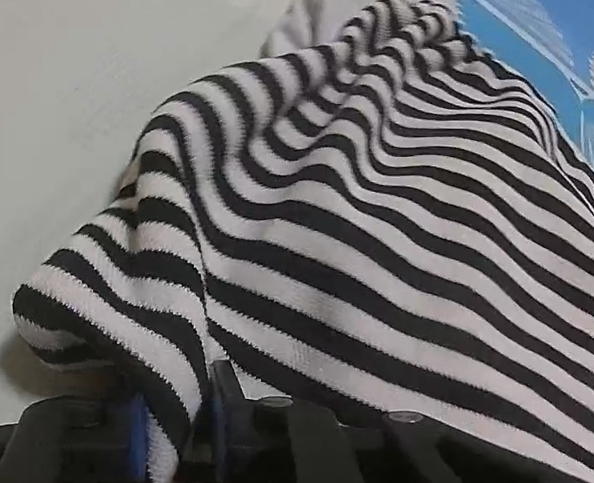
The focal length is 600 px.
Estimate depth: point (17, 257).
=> Around 18.3cm
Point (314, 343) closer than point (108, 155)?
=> Yes
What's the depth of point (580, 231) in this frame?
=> Around 23.5cm
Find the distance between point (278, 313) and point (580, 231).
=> Around 14.4cm
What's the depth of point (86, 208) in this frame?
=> Around 20.3cm
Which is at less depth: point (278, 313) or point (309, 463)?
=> Point (309, 463)
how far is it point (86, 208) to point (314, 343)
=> Around 9.5cm
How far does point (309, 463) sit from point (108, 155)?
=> Around 16.7cm
